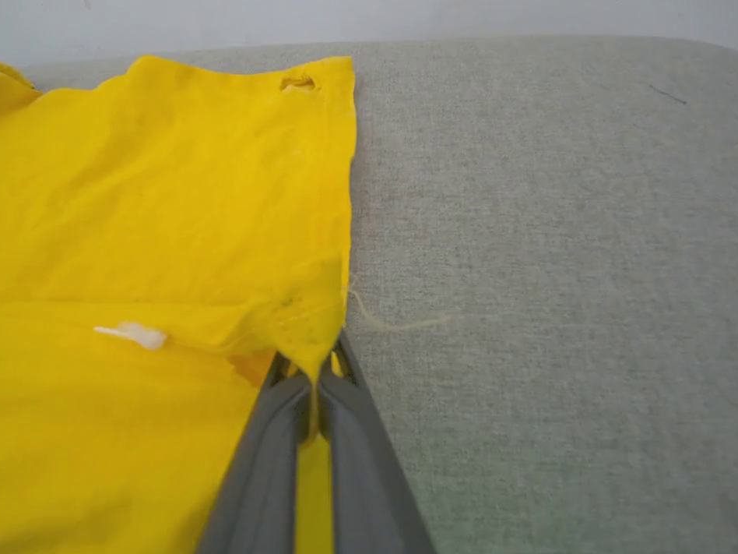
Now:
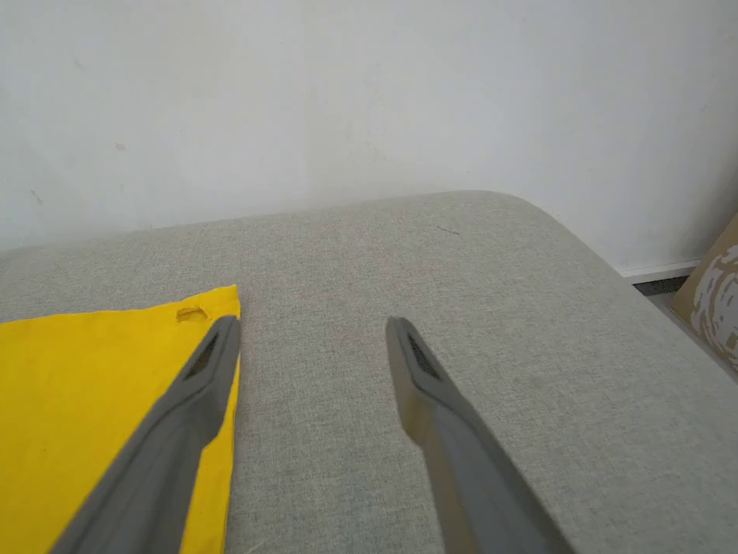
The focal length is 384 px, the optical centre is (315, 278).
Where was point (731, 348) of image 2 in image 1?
out of view
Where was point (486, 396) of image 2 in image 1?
[721, 390]
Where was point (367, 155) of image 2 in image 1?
out of view
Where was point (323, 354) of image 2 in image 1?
[455, 268]
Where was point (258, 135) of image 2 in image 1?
out of view
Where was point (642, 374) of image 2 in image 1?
out of view
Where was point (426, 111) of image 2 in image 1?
out of view
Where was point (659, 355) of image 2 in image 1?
out of view
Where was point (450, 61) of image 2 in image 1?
out of view
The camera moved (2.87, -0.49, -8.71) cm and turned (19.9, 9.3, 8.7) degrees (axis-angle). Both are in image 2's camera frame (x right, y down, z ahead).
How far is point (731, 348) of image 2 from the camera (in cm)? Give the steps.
In image 1: out of view, so can't triangulate
Depth by eye ≈ 57.2 cm
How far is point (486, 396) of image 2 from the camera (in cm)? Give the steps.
In image 1: (721, 390)
Lens distortion: too large to triangulate
Depth by eye ≈ 21.4 cm
